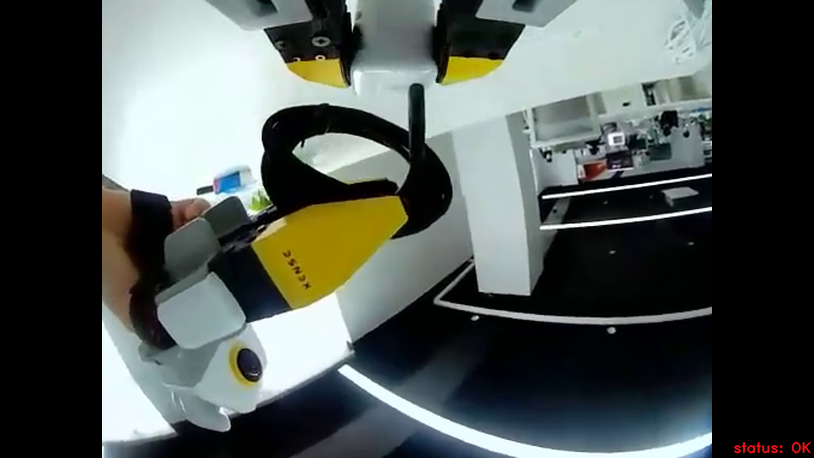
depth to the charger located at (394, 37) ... 8 cm.
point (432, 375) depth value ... 220 cm.
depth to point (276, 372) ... 200 cm.
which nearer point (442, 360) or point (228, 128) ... Point (228, 128).
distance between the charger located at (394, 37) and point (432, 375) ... 263 cm.
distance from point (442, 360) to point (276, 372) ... 168 cm.
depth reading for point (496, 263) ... 304 cm.
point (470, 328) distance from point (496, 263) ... 86 cm.
